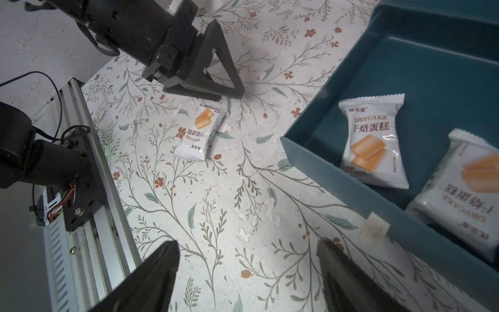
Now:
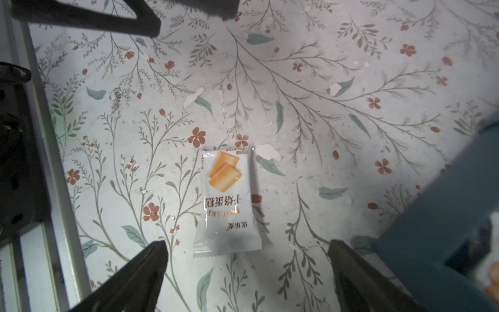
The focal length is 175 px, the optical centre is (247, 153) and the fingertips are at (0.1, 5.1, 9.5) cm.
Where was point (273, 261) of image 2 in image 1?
[230, 189]
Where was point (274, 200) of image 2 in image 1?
[229, 154]
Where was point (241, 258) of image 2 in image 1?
[212, 193]
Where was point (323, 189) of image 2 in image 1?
[258, 138]
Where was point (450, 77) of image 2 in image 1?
[340, 40]
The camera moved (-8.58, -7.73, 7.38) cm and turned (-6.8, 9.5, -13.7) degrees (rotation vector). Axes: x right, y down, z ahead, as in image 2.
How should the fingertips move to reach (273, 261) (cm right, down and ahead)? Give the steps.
In image 1: (230, 189)
Lens distortion: small
Corrected for the turn = (230, 189) rotated by (6.8, -9.5, 13.7) degrees = (195, 160)
Disparity in y = 160 − 261 = -101 px
Pixels from centre = 160 − 153 = 7 px
Depth = (focal length × move down − pixels from centre × move ahead) / disparity = (175 × (-7.73) − 7 × 7.38) / (-101) = (-1352.75 − 51.66) / (-101) = -1404.41 / (-101) = 13.9 cm
Right of the camera ≈ 2.1 cm
Down from the camera ≈ 8.1 cm
From the fingertips = (right, down, depth) − fingertips = (2.1, 8.1, 13.9) − (0.1, 5.1, 9.5) = (2.0, 3.0, 4.4) cm
Would the fingertips close on that exact spot? no
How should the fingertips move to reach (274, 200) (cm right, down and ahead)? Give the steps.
In image 1: (229, 154)
Lens distortion: small
Corrected for the turn = (229, 154) rotated by (6.8, -9.5, 13.7) degrees = (202, 125)
Disparity in y = 125 − 200 = -75 px
Pixels from centre = 125 − 153 = -28 px
Depth = (focal length × move down − pixels from centre × move ahead) / disparity = (175 × (-7.73) − (-28) × 7.38) / (-75) = (-1352.75 − (-206.64)) / (-75) = -1146.11 / (-75) = 15.3 cm
Right of the camera ≈ 2.4 cm
Down from the camera ≈ 3.8 cm
From the fingertips = (right, down, depth) − fingertips = (2.4, 3.8, 15.3) − (0.1, 5.1, 9.5) = (2.3, -1.3, 5.8) cm
Would the fingertips close on that exact spot? no
